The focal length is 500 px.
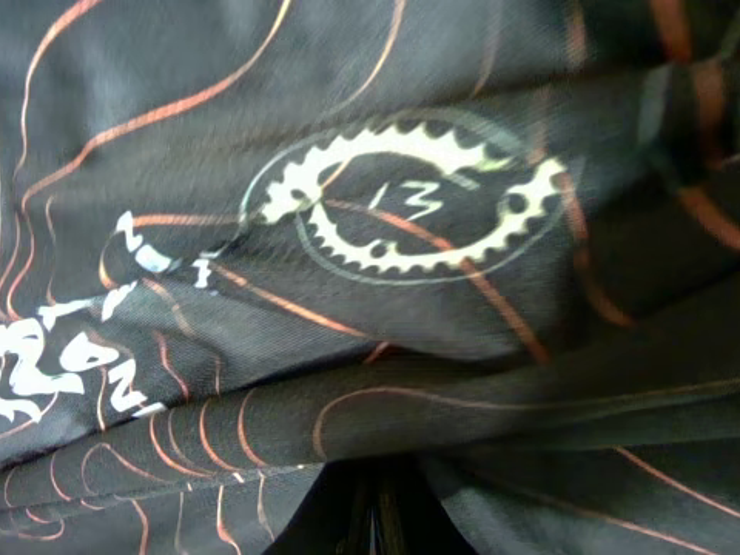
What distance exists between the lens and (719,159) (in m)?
0.060

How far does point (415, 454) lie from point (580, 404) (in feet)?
0.098

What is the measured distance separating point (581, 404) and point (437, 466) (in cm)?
3.0

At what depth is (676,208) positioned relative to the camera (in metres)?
0.062

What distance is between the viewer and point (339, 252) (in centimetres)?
7.7

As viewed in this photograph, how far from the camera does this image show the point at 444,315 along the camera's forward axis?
7.6cm

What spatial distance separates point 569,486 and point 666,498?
1.4 centimetres

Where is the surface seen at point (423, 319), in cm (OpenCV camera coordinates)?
(0.8, 0.7, 7.7)

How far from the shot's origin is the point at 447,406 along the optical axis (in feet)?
0.256

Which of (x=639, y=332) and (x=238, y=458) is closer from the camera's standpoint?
(x=639, y=332)

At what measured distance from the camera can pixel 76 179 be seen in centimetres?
10.0

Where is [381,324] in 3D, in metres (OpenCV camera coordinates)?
(0.002, 0.007, 0.079)

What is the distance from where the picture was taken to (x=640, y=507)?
0.257 ft

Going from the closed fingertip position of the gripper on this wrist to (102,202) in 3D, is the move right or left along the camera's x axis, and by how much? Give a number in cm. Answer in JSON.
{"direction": "left", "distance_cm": 5.3}

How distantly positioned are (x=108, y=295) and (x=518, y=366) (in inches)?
3.27

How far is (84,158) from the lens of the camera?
0.097 m

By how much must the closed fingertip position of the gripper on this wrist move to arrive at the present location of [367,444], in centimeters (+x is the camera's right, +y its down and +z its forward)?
(-0.1, -0.6, -0.9)

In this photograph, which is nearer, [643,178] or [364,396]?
[643,178]

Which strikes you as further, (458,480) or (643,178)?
(458,480)

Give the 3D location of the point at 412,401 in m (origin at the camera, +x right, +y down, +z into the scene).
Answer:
(0.007, 0.020, 0.081)

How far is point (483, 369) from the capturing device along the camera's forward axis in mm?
78

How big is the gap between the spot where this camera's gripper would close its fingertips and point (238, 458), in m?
0.027

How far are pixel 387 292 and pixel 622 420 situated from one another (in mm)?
39

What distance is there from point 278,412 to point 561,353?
5.1 centimetres
